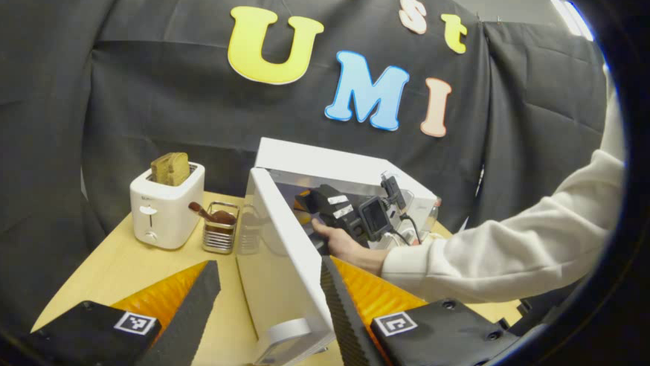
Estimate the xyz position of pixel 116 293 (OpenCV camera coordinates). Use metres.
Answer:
(-0.371, 0.266, 0.275)

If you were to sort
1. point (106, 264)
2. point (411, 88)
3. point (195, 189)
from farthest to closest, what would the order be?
point (411, 88) > point (195, 189) > point (106, 264)

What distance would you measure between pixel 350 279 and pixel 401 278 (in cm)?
24.2

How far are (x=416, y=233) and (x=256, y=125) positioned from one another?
0.669 m

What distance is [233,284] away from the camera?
1.476ft

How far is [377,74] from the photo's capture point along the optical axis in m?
0.928

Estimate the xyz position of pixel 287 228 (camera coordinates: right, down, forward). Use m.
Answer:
(-0.045, 0.065, 0.292)

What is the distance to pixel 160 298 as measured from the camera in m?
0.085

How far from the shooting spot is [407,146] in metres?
1.105

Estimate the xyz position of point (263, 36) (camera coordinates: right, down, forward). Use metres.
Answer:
(-0.194, -0.602, 0.685)

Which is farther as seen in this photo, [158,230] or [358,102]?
[358,102]

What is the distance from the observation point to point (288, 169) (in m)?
0.479

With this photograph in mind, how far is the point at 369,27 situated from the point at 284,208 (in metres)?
0.990

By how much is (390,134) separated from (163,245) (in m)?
1.004

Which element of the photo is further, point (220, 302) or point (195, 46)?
point (195, 46)

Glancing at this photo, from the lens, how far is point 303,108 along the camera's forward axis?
865mm

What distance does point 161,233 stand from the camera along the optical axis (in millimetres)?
428

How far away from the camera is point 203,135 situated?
74.7 centimetres

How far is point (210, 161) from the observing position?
79.7cm

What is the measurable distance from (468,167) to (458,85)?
0.540 meters

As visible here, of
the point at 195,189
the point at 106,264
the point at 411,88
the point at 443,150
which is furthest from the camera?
the point at 443,150

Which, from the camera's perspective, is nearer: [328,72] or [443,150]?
[328,72]

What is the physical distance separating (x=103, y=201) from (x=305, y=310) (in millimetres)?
976
